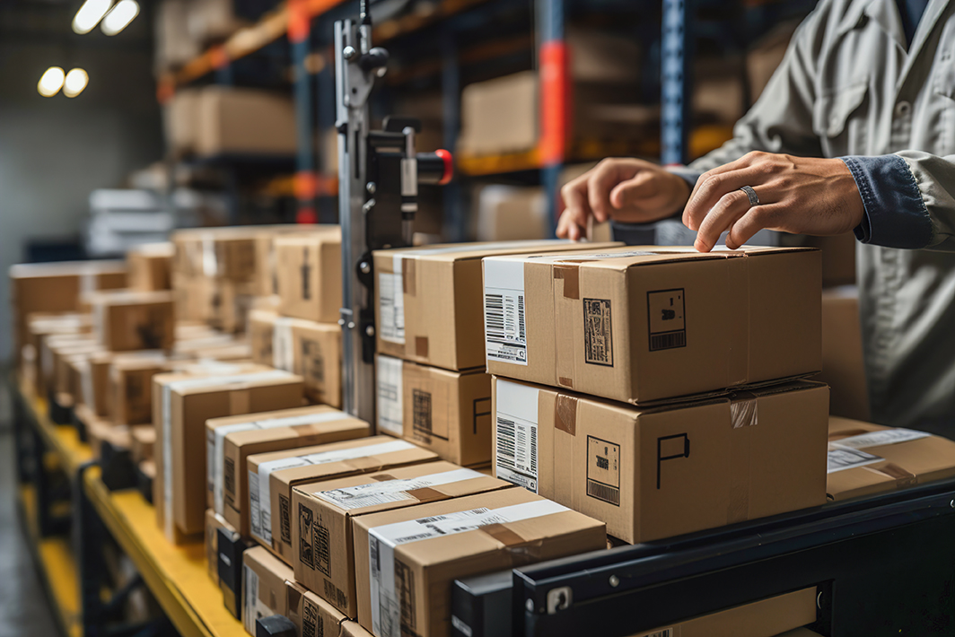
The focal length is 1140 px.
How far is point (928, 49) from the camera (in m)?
1.303
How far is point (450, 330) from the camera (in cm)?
115.8
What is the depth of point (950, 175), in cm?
106.9
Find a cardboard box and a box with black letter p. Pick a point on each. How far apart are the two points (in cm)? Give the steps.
Cardboard box: at (653, 318), depth ≈ 94.2 cm
Box with black letter p: at (667, 455), depth ≈ 95.0 cm
Difference in the image plane ≈ 11.5 cm
Depth difference = 95.0 − 94.2 = 0.8 cm
Distance = √(difference in the image plane² + depth difference²) = √(11.5² + 0.8²) = 11.5 cm
